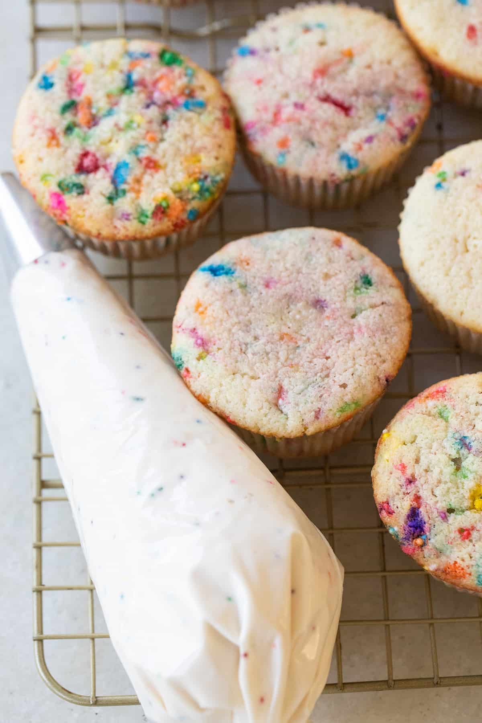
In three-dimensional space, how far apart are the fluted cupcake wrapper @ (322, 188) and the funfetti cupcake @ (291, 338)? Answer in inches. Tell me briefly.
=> Approximately 2.3 inches.
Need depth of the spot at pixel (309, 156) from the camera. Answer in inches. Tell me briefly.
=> I'd say 15.1 inches.
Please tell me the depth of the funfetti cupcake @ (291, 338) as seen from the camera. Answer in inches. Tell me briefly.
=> 14.2 inches or so.
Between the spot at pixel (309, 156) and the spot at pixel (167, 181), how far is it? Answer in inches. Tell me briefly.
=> About 1.8 inches.
